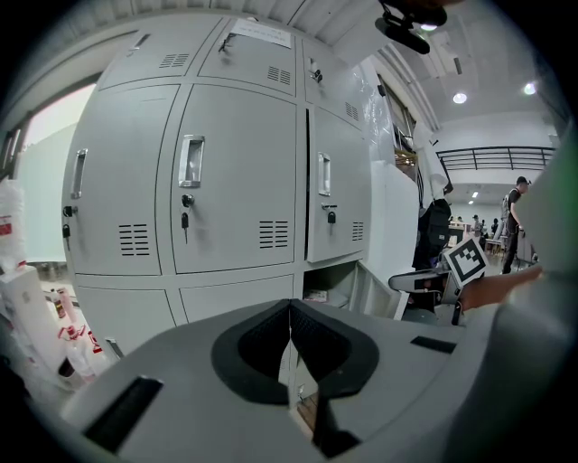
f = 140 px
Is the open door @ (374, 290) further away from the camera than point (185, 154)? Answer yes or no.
Yes
